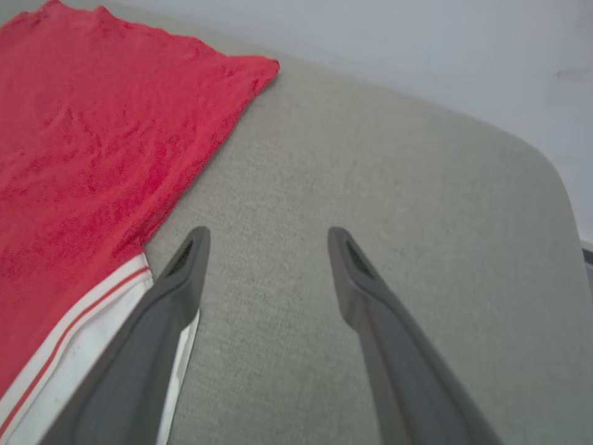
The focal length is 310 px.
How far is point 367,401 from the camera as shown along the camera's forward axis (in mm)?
219

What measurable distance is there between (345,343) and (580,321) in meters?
0.235

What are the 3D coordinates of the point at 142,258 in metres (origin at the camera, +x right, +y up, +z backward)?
(-0.120, -0.028, -0.224)

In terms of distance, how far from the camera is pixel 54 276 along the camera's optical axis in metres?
0.207

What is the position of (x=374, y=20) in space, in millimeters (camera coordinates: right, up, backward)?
(127, 333, -502)

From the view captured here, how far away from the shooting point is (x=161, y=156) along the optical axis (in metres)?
0.273

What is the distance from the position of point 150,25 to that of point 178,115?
0.229 meters

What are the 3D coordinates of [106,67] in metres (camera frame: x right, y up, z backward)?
(-0.225, 0.185, -0.330)

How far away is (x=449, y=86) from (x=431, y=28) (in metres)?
0.106

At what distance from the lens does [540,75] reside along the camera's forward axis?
499 millimetres

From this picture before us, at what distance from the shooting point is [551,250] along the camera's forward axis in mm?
336

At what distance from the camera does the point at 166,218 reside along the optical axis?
0.806 feet

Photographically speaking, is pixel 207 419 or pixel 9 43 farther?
pixel 9 43

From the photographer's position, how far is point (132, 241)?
0.230 m

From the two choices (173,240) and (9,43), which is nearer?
(173,240)

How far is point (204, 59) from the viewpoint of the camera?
374 millimetres

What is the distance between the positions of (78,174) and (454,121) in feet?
1.442

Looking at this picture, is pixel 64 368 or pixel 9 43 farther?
pixel 9 43

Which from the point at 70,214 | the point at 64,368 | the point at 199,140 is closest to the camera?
the point at 64,368

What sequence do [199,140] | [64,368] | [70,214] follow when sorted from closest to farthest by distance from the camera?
[64,368] < [70,214] < [199,140]

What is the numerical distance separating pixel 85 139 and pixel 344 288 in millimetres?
295

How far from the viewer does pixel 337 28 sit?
525 millimetres

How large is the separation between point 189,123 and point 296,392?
263mm
